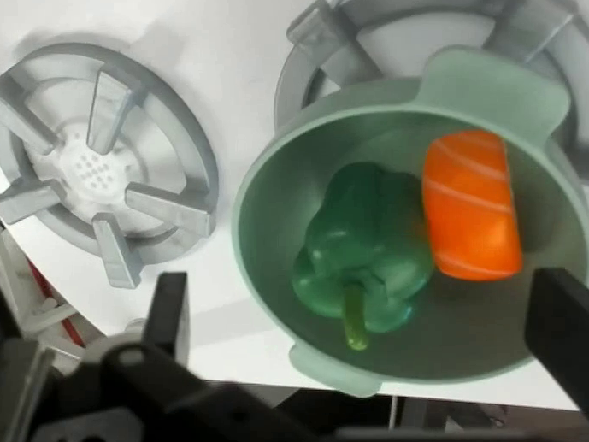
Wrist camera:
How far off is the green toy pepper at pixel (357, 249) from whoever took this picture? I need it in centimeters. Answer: Close to 20.8cm.
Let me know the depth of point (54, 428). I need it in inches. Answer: Around 4.1in.
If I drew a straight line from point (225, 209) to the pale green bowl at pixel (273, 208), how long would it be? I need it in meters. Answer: Roughly 0.090m.
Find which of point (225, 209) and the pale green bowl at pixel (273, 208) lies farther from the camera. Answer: Point (225, 209).
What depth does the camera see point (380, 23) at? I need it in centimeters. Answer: It's roughly 23.9cm from the lens.
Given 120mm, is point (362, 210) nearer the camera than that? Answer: no
